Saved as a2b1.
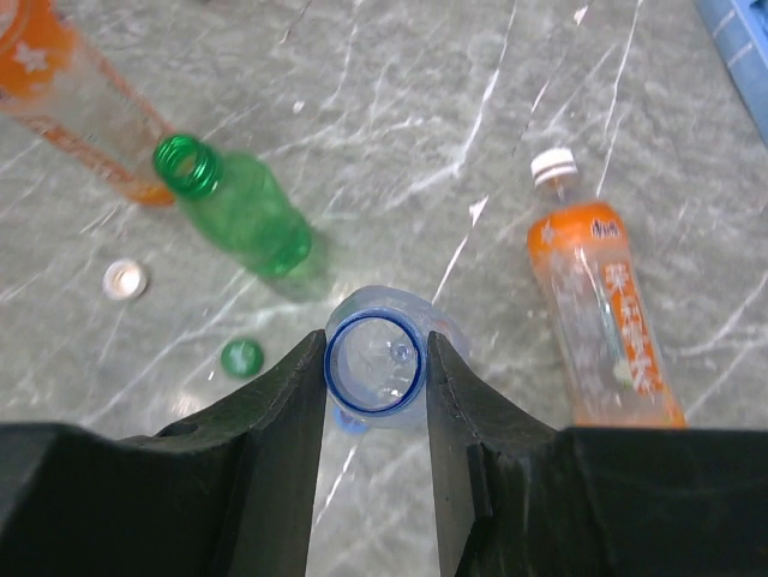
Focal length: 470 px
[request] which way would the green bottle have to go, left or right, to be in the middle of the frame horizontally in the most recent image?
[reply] right
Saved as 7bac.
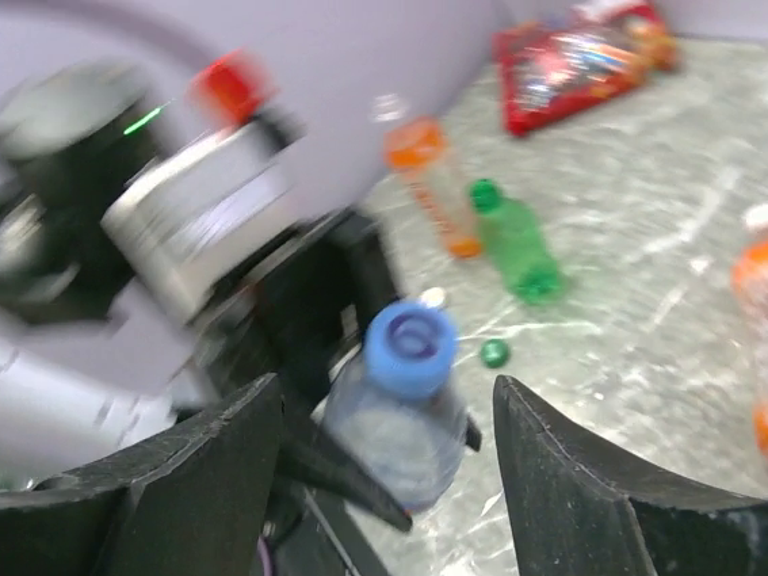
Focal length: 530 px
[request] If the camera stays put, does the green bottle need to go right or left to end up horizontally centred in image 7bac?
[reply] left
